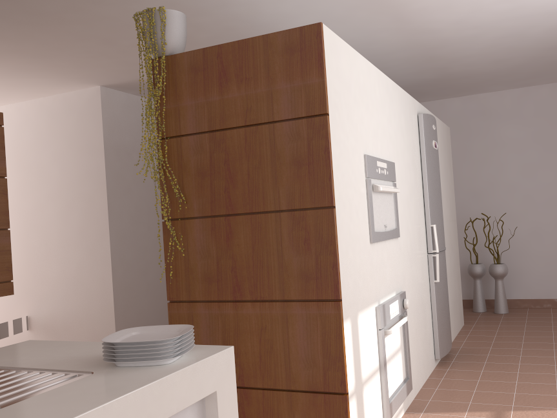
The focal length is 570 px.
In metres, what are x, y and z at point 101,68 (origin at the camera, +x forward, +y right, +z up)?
(4.68, -1.44, 1.14)

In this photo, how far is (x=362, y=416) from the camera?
260 cm

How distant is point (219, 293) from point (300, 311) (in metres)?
0.42

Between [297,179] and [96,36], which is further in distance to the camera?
[96,36]

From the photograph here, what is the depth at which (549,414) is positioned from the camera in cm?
311

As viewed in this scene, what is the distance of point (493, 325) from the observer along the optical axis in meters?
5.58

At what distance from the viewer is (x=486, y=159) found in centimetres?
663

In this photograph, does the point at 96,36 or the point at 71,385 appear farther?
the point at 96,36

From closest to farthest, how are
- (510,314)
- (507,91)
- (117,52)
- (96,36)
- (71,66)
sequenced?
(96,36) → (117,52) → (71,66) → (510,314) → (507,91)

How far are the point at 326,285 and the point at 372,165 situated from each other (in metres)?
0.82

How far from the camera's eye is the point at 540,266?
6391 mm

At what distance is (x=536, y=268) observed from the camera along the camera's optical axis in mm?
6412

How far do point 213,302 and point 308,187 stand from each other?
0.73m

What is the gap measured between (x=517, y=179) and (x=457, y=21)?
2.99 meters

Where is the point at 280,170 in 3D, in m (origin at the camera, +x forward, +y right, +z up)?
(2.56, 0.01, 0.17)

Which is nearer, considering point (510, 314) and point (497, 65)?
point (497, 65)

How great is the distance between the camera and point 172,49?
2810 mm

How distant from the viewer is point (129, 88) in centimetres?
536

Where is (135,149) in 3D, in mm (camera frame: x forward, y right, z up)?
(5586, -1390, 576)

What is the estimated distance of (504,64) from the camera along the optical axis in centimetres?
539

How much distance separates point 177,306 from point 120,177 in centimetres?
285

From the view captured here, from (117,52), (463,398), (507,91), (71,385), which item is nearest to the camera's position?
(71,385)

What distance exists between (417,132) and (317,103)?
1.99 metres
